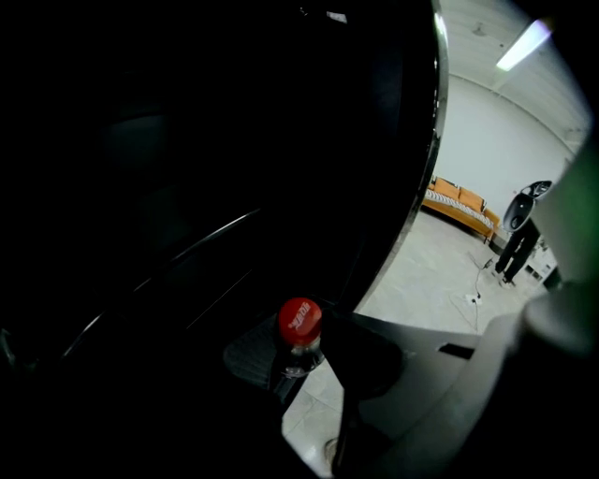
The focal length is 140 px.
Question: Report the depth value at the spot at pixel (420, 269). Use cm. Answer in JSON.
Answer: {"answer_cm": 98.0}

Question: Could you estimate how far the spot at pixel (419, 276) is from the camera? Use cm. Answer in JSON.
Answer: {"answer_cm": 92.6}

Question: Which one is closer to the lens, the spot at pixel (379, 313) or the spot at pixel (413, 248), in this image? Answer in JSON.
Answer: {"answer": "spot at pixel (379, 313)"}

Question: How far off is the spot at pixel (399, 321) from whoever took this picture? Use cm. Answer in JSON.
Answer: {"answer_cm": 65.3}

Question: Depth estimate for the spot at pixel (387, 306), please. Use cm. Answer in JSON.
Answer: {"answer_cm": 73.6}

